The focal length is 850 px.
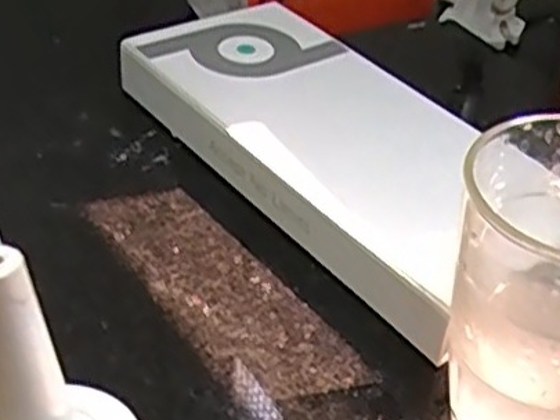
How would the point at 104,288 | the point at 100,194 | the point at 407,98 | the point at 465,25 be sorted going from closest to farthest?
the point at 104,288 < the point at 100,194 < the point at 407,98 < the point at 465,25

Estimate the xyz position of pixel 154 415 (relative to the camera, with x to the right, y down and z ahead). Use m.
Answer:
(-0.039, 0.064, 0.267)

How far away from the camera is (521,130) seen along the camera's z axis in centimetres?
23.1

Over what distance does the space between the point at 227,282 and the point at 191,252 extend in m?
0.021

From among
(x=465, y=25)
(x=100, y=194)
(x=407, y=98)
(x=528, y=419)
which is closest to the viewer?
(x=528, y=419)

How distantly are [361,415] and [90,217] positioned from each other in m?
0.139

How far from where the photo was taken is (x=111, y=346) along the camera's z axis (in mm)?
288

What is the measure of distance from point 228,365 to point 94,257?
7.1 cm

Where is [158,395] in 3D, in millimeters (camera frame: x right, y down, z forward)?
(-38, 59, 271)

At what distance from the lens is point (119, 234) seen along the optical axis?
1.087 feet

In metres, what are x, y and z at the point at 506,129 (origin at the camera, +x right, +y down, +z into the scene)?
(0.062, -0.022, 0.228)

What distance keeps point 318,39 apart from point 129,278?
0.159m

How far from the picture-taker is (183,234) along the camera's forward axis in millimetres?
333

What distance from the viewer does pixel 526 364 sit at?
0.213 metres

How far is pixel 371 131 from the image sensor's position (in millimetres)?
394

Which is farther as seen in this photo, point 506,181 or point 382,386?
point 382,386

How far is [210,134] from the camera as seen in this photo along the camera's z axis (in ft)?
1.188

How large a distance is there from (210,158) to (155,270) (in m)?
0.064

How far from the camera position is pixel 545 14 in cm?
54.5

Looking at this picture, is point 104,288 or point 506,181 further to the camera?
point 104,288

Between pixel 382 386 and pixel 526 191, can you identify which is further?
pixel 382 386

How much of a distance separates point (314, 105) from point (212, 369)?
0.146 meters

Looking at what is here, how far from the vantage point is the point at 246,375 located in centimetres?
27.8
